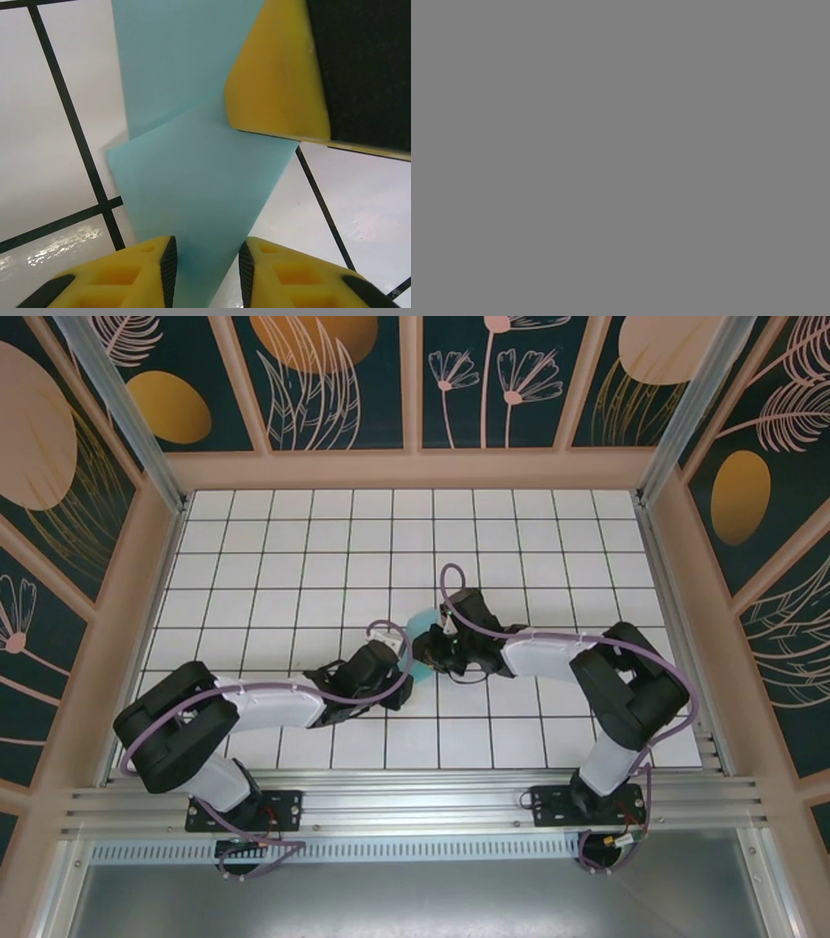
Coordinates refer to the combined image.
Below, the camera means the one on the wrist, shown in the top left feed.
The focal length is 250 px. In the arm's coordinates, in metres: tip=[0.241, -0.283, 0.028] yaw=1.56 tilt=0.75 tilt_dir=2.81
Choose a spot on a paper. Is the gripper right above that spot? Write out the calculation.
Paper: pixel (193, 192)
Spot straight below the gripper: (196, 243)
Gap right in the image ≈ -0.002 m
Gap up in the image ≈ 0.022 m
Image right, in the arm's axes = (cos(yaw), sin(yaw)) = (cos(1.56), sin(1.56)) = (0.011, 1.000)
Image up, in the arm's axes = (-sin(yaw), cos(yaw)) = (-1.000, 0.011)
Move = gap right × image right + gap up × image up = -0.002 × (0.011, 1.000) + 0.022 × (-1.000, 0.011) = (-0.022, -0.002) m
Goal = tip + move = (0.241, -0.283) + (-0.022, -0.002) = (0.219, -0.285) m
Distance to move = √((-0.022)² + (-0.002)²) = 0.022 m
Lined up (within 0.02 m)? 0.022 ≥ 0.02, so no
